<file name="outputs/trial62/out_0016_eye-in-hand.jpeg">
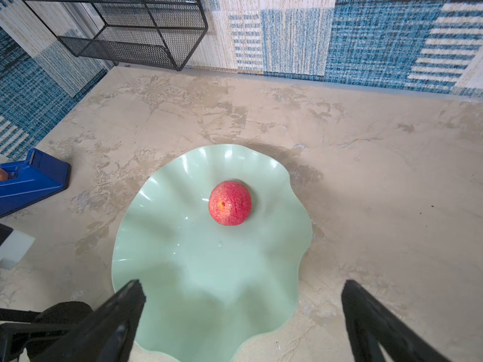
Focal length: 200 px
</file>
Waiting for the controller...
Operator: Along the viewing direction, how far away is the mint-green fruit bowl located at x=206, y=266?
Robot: 270 mm
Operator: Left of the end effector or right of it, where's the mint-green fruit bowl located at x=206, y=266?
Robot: left
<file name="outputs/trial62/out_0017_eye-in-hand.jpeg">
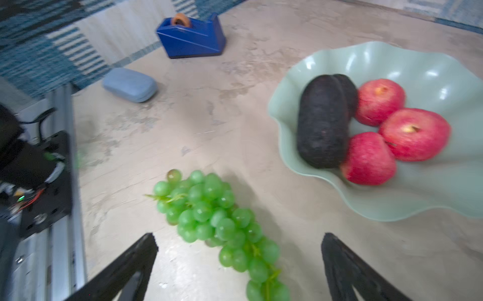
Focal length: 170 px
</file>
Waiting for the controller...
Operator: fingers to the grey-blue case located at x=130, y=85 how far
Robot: 388 mm
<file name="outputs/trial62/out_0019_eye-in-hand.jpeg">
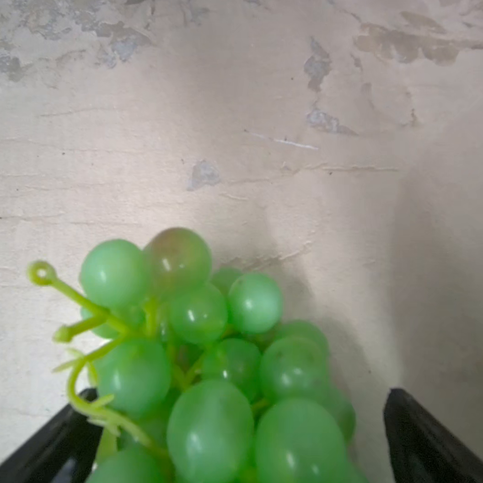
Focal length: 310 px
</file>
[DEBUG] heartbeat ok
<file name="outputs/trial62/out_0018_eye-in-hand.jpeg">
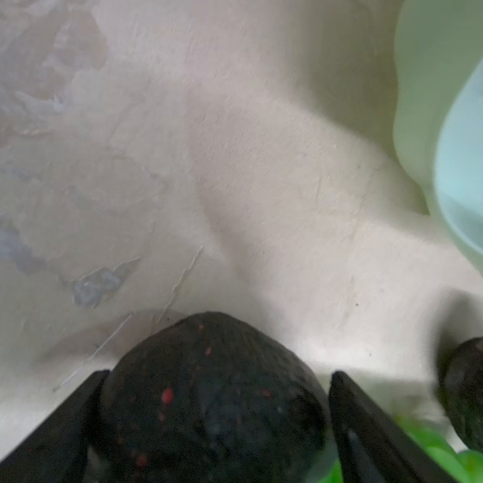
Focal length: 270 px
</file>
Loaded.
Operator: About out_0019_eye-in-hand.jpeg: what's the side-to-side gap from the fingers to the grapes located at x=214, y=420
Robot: 5 mm left
